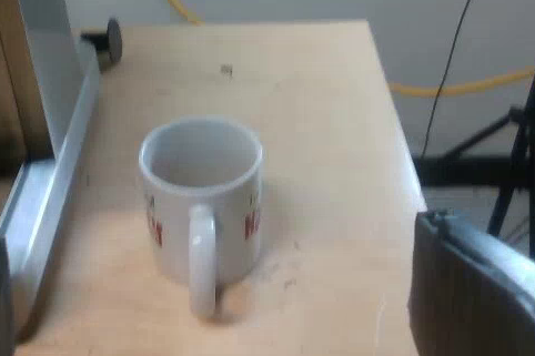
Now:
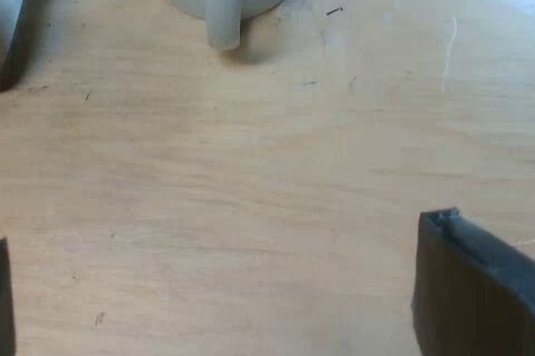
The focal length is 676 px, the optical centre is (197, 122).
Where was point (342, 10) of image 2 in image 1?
[295, 283]
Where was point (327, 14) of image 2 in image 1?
[284, 286]
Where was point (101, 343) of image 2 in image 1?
out of view
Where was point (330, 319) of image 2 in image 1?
out of view
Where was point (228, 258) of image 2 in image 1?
out of view
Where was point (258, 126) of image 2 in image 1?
out of view
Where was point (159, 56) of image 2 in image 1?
[150, 318]
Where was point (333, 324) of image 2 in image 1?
out of view
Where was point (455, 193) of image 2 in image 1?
out of view
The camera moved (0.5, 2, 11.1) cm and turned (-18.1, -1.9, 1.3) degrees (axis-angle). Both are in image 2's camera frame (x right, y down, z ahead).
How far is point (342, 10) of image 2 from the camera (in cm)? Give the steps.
In image 1: (295, 283)
Lens distortion: small
Without the rotation = (295, 283) rotated by (18.1, 1.9, -1.3) degrees = (317, 64)
Parallax in y = 64 - 10 = 54 px
Pixels from centre = 64 - 122 = -58 px
Depth = (focal length · move down - pixels from centre · move ahead) / parallax = (676 · 2 - (-58) · 11.1) / 54 = (1352 - (-643.8)) / 54 = 1995.8 / 54 = 37.0 cm
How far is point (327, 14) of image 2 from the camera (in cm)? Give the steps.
In image 1: (284, 286)
Lens distortion: small
Without the rotation = (284, 286) rotated by (18.1, 1.9, -1.3) degrees = (306, 67)
Parallax in y = 67 - 14 = 53 px
Pixels from centre = 67 - 122 = -55 px
Depth = (focal length · move down - pixels from centre · move ahead) / parallax = (676 · 2 - (-55) · 11.1) / 53 = (1352 - (-610.5)) / 53 = 1962.5 / 53 = 37.0 cm
